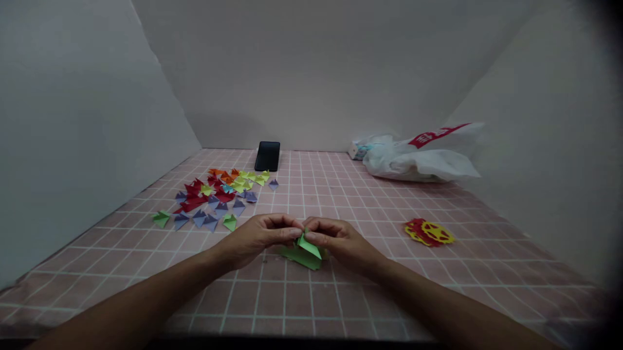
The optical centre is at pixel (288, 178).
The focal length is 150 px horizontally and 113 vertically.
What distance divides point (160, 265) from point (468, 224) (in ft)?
2.14

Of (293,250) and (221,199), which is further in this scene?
(221,199)

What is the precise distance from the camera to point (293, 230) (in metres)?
0.22

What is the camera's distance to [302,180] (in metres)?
0.48

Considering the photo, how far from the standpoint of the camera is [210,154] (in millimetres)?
620

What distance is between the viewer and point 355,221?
349 mm

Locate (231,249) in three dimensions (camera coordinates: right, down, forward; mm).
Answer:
(-71, 117, 188)

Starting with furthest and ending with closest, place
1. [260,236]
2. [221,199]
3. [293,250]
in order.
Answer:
1. [221,199]
2. [293,250]
3. [260,236]

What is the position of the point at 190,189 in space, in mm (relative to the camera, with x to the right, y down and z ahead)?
(-264, 43, 411)

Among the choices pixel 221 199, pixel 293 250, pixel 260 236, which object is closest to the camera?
pixel 260 236

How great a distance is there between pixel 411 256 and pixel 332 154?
1.598 ft

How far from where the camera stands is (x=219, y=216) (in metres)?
0.35

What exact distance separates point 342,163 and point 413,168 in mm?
213

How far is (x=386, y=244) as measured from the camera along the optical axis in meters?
0.31

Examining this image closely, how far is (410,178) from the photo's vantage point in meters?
0.47

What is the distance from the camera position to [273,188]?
44.0 centimetres

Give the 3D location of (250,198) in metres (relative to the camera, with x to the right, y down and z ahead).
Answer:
(-0.097, 0.071, 0.389)

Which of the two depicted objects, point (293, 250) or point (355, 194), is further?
point (355, 194)

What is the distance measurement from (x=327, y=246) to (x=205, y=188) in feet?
1.22

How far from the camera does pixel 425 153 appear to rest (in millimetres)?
414

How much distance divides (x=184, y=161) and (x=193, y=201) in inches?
10.96

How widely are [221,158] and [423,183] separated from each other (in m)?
0.71
